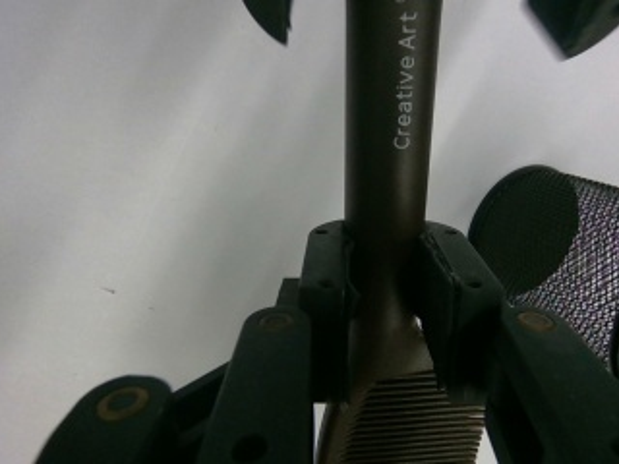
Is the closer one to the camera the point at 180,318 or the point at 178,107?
the point at 178,107

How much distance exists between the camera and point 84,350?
0.620 ft

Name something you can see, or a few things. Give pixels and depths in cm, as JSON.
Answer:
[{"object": "ribbed ferrule", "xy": [412, 422], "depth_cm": 9.5}]

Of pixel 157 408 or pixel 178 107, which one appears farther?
pixel 178 107

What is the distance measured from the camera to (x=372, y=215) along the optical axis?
7.7 centimetres

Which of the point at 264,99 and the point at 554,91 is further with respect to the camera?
the point at 554,91

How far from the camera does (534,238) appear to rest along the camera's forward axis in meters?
0.211

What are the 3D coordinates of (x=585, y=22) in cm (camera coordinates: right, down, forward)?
(5.4, -4.1, 7.7)

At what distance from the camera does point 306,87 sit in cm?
18.0

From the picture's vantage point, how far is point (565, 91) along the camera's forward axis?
22.3 cm

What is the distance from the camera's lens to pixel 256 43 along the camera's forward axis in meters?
0.168

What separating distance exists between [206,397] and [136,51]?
138 millimetres

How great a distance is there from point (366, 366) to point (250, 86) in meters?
0.127

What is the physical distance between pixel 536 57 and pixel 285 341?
22.0 cm

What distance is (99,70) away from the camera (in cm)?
15.6

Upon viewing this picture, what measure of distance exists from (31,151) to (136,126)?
36 millimetres

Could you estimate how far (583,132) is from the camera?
0.776ft

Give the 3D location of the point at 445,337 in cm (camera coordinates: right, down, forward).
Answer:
(2.4, 1.8, 7.1)
